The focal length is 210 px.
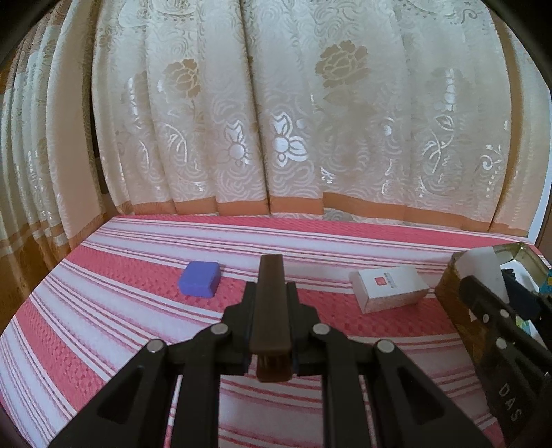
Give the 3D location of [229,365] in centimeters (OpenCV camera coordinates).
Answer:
(-1.5, 4.7, 6.5)

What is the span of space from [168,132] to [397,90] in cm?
37.0

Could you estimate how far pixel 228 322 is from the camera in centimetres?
8.6

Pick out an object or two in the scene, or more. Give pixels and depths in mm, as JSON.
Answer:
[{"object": "brown bar", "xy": [271, 303], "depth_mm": 96}]

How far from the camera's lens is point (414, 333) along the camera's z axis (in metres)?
0.152

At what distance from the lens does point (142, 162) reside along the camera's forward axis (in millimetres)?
331

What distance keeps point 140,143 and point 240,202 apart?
0.224 meters

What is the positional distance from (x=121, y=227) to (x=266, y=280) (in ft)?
1.307

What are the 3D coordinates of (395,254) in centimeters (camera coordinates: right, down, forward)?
(17.7, 2.6, 26.0)

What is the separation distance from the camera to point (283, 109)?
0.247 metres

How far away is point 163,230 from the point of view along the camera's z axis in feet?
1.122

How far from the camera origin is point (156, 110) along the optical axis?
0.905ft

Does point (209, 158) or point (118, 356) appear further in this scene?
point (209, 158)

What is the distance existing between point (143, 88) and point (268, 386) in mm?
450

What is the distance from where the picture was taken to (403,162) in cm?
26.9

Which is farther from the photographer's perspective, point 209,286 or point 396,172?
point 396,172

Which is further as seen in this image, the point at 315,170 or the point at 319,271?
the point at 315,170

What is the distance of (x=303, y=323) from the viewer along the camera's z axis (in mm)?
86
